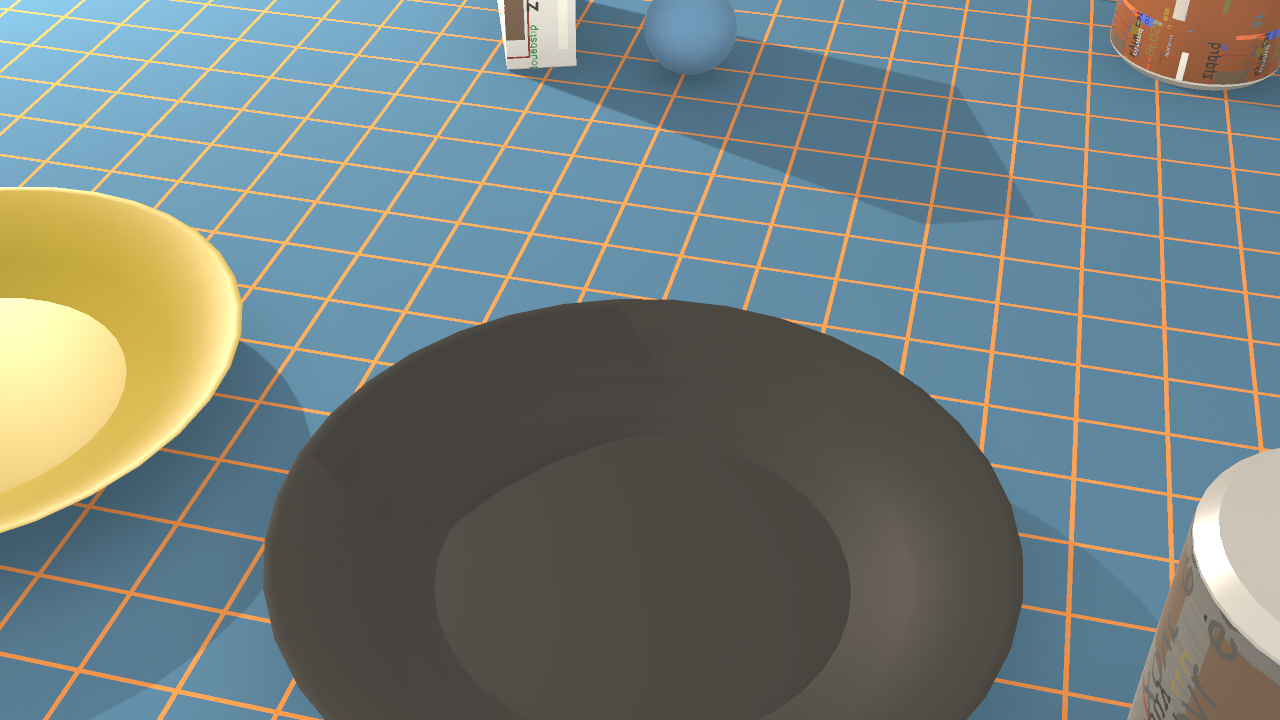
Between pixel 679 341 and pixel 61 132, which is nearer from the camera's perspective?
pixel 679 341

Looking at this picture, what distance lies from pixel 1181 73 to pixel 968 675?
1.222 ft

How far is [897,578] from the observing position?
1.424ft

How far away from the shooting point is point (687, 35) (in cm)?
64.9

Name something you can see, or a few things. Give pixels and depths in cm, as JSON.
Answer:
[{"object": "plate", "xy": [642, 530], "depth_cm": 45.5}]

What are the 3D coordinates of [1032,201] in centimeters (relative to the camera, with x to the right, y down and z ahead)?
(15.2, -6.1, 60.1)

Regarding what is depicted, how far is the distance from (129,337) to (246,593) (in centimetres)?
12.4

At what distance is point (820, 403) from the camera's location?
0.482m

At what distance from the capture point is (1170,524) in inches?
18.29

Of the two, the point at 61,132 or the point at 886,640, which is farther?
the point at 61,132

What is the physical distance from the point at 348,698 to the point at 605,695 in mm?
67

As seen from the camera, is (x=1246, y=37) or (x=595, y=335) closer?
(x=595, y=335)

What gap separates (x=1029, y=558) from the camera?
45.3 cm

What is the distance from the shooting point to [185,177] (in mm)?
608

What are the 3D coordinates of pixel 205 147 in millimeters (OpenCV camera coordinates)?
(-175, -85, 625)

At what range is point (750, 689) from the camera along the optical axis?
409mm

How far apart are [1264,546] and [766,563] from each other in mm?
166

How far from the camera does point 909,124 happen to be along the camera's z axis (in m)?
0.646
